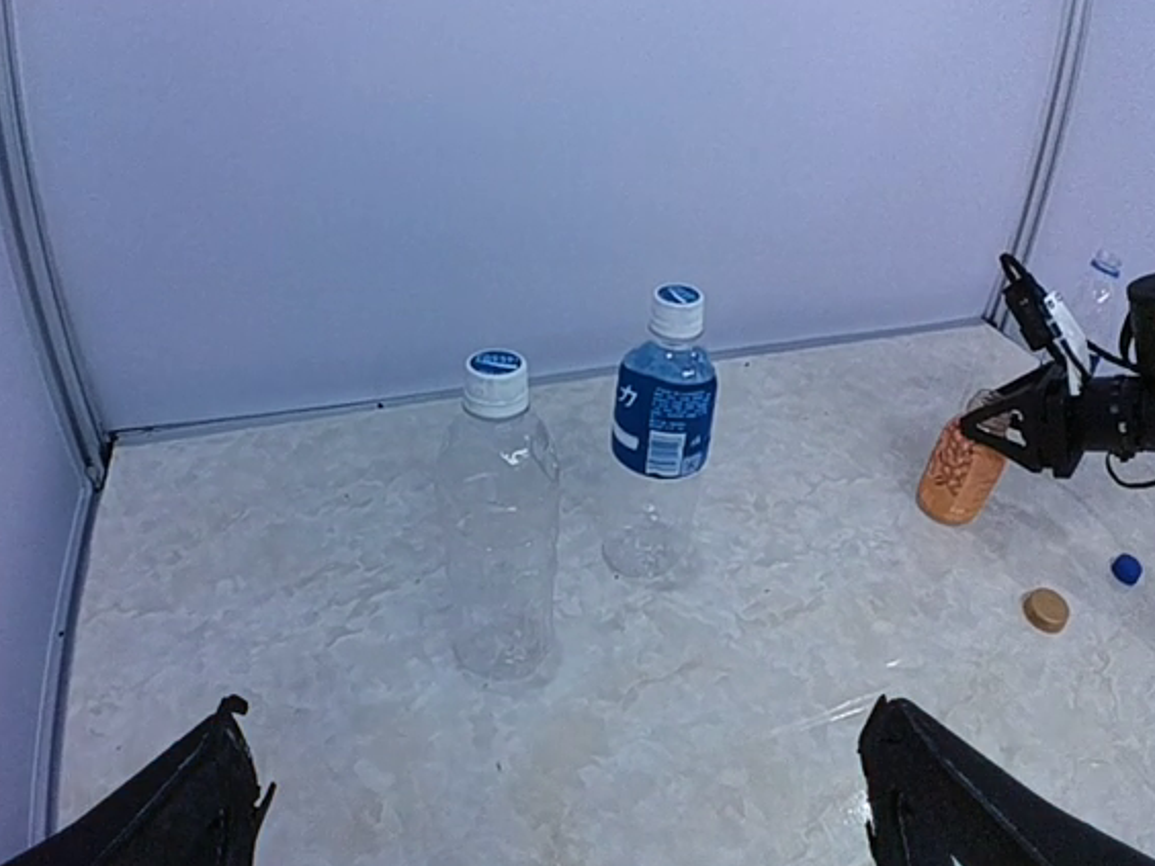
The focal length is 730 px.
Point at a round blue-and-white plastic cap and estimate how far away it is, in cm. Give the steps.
Pixel: (494, 371)
Edge pixels: (495, 349), (495, 418)
Span in pixels = 418 - 349 = 69 px
Real span ≈ 3.4 cm
Distance = focal length × real span / span in pixels = 730 × 3.4 / 69 = 36.0 cm
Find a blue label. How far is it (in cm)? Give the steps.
Pixel: (662, 418)
Edge pixels: (614, 419), (709, 432)
Span in pixels = √((709 - 614)² + (432 - 419)²) = 96 px
Real span ≈ 5.9 cm
Distance = focal length × real span / span in pixels = 730 × 5.9 / 96 = 44.9 cm
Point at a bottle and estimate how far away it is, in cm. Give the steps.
Pixel: (498, 473)
Edge pixels: (441, 515), (558, 515)
Span in pixels = 558 - 441 = 117 px
Real span ≈ 6.0 cm
Distance = focal length × real span / span in pixels = 730 × 6.0 / 117 = 37.4 cm
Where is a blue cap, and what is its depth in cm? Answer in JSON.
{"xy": [1127, 570], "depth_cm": 49.6}
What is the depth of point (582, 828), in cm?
34.7
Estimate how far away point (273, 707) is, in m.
0.396
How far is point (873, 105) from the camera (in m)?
0.700
